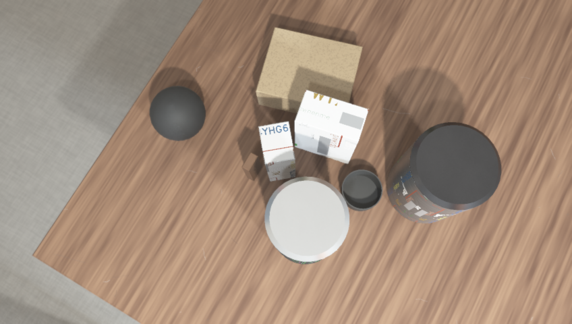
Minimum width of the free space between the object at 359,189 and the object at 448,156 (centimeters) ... 0.8
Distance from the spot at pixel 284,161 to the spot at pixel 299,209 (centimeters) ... 6.8
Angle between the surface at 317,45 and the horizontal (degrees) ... 0
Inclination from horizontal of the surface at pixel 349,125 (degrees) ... 0
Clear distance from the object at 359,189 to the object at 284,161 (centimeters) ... 4.9
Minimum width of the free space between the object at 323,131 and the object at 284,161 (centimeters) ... 0.5
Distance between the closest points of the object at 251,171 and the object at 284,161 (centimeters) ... 0.6
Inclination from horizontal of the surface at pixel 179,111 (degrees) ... 24
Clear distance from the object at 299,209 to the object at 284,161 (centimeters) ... 2.5
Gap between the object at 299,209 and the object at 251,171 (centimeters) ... 4.2
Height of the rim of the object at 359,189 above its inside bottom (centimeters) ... 1.8
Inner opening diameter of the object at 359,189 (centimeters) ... 3.9
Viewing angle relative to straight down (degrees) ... 14
